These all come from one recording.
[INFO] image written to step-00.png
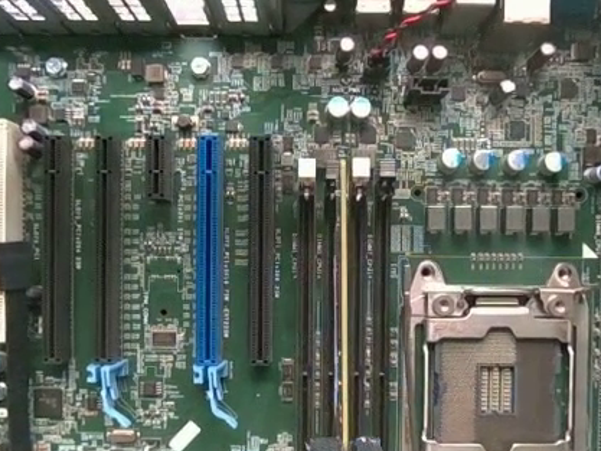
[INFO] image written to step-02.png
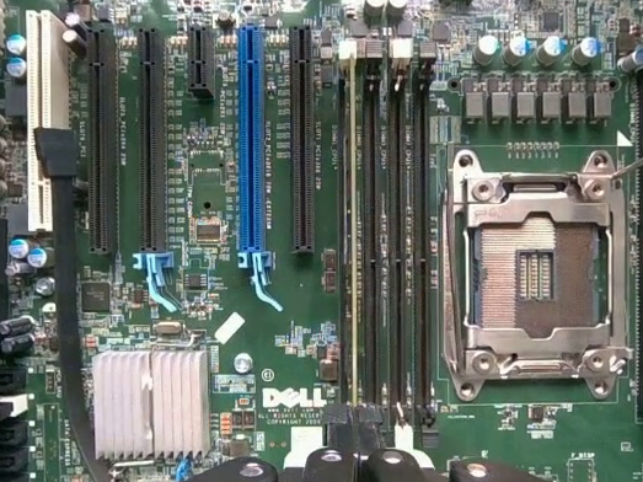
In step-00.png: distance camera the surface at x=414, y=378 225 mm
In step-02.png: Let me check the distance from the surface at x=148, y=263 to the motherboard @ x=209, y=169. 47 mm
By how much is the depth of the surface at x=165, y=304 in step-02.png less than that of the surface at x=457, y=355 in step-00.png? 40 mm
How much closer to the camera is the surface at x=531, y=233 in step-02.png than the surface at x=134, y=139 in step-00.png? 38 mm
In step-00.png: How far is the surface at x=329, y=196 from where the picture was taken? 226 mm
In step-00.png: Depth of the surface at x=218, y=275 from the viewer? 225 mm
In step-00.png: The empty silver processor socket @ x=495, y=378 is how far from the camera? 224 mm
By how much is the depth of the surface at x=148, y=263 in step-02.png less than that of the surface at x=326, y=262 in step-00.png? 43 mm
